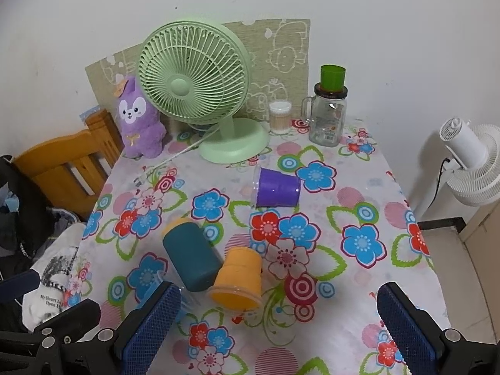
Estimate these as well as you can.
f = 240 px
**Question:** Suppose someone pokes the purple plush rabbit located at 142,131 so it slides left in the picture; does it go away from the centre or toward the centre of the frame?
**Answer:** Away from the centre

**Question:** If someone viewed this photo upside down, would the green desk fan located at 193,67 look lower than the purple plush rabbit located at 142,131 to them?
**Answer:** Yes

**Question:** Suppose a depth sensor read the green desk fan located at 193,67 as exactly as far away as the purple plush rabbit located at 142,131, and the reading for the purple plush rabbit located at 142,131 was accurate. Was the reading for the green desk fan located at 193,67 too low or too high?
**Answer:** Too high

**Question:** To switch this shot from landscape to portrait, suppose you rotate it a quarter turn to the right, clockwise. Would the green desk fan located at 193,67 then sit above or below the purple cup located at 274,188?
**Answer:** Above

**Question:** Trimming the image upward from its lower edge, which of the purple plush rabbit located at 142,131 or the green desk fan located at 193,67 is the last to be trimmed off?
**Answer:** The green desk fan

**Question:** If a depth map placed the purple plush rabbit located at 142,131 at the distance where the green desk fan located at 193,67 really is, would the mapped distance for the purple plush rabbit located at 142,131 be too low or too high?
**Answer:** Too low

